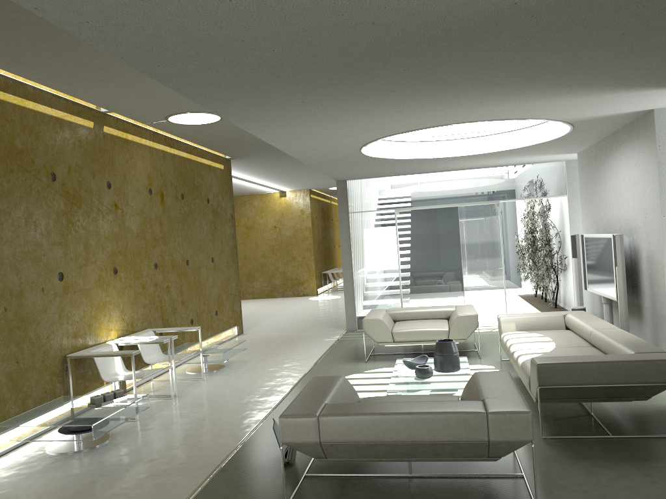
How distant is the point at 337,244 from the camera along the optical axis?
22108 millimetres

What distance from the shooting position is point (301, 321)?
12.1 metres

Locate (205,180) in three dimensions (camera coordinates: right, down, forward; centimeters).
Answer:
(-213, -114, 961)

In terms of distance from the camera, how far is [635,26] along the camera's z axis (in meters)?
3.29

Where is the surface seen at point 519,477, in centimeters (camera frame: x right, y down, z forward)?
(120, 147, 372)

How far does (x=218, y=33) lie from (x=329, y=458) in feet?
8.37

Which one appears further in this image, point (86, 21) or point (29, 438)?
point (29, 438)

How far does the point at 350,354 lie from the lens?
8167mm

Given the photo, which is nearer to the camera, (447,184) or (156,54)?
(156,54)

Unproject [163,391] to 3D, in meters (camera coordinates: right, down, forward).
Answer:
(-1.98, 1.66, 6.74)

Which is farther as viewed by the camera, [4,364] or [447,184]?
[447,184]

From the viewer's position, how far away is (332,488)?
3753 millimetres

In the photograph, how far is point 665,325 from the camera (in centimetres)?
584

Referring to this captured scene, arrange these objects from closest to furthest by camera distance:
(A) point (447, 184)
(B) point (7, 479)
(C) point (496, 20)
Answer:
(C) point (496, 20)
(B) point (7, 479)
(A) point (447, 184)

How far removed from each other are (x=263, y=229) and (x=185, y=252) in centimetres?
937

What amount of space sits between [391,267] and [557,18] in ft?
24.0

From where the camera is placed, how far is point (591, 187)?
8173mm

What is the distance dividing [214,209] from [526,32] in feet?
24.3

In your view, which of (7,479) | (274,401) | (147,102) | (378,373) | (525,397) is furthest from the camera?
(378,373)

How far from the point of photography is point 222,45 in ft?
10.2

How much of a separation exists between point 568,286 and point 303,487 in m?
7.62

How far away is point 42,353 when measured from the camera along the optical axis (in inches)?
214

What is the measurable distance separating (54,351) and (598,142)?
7.02m
